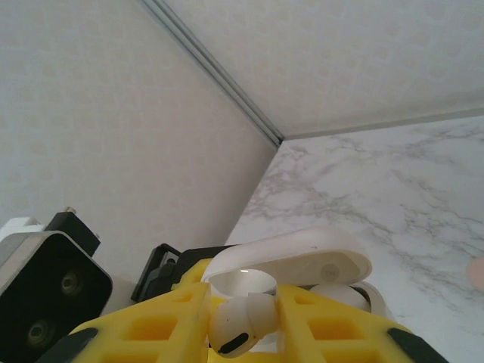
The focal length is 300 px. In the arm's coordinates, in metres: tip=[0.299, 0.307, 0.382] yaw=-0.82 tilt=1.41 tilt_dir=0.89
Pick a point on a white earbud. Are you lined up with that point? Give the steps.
White earbud: at (240, 321)
Where the gripper would land, going straight down: (243, 297)
Offset right in the image ~ 0.002 m
Offset up in the image ~ -0.010 m
Image right, in the arm's axes = (cos(yaw), sin(yaw)) = (cos(-0.82), sin(-0.82)) = (0.682, -0.731)
Image up, in the arm's axes = (-sin(yaw), cos(yaw)) = (0.731, 0.682)
Move = offset right * image right + offset up * image up = 0.002 * (0.682, -0.731) + (-0.010) * (0.731, 0.682) = (-0.006, -0.008) m
Target = tip + move = (0.299, 0.307) + (-0.006, -0.008) = (0.293, 0.299) m
Length of the move = sqrt((-0.006)**2 + (-0.008)**2) = 0.010 m
Lined up (within 0.02 m)? 0.010 < 0.02, so yes
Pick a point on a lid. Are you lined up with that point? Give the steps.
Lid: at (295, 257)
Where the gripper would land, going straight down: (243, 297)
Offset right in the image ~ 0.018 m
Offset up in the image ~ 0.008 m
Image right, in the arm's axes = (cos(yaw), sin(yaw)) = (cos(-0.82), sin(-0.82)) = (0.682, -0.731)
Image up, in the arm's axes = (-sin(yaw), cos(yaw)) = (0.731, 0.682)
Move = offset right * image right + offset up * image up = 0.018 * (0.682, -0.731) + 0.008 * (0.731, 0.682) = (0.018, -0.008) m
Target = tip + move = (0.299, 0.307) + (0.018, -0.008) = (0.317, 0.299) m
Length of the move = sqrt(0.018**2 + (-0.008)**2) = 0.01970 m
Lined up (within 0.02 m)? 0.01970 < 0.02, so yes
